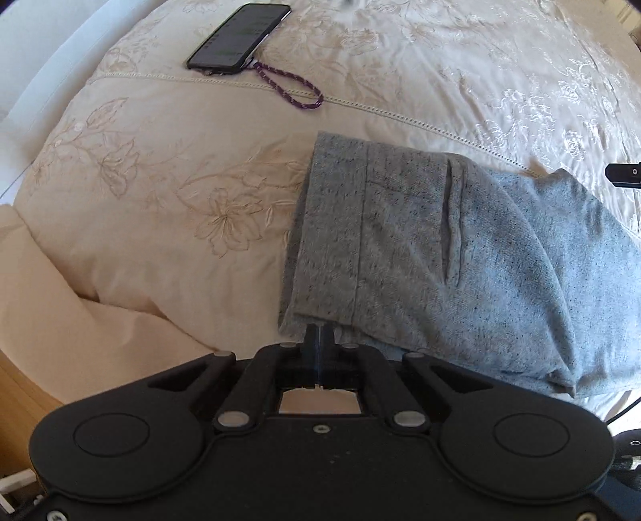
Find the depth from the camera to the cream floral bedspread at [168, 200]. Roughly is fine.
approx. 237 millimetres
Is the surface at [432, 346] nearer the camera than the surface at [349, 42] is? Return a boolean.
true
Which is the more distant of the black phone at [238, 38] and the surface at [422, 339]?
the black phone at [238, 38]
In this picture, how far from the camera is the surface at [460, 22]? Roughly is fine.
approx. 328 millimetres
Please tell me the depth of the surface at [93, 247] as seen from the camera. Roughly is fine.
approx. 216 millimetres
